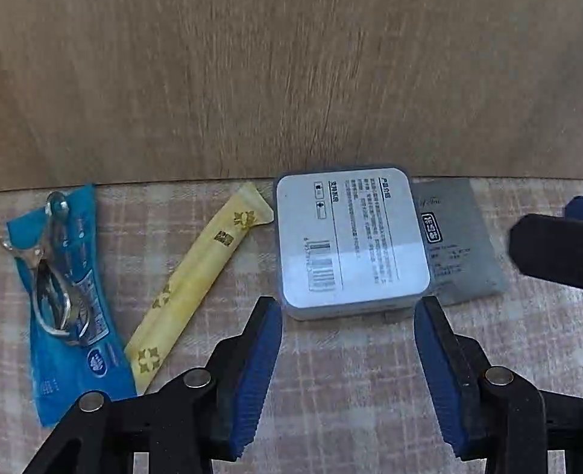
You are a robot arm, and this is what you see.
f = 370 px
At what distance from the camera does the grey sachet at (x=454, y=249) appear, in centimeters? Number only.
17.7
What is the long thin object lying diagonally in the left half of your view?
It is a yellow stick-shaped packet.
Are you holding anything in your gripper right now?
No, the gripper's fingers are open and don't appear to be holding anything.
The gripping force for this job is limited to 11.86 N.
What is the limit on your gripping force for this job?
11.86 N
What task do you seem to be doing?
Reaching to pick up the white, tin-like box
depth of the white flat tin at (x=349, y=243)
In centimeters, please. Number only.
15.2
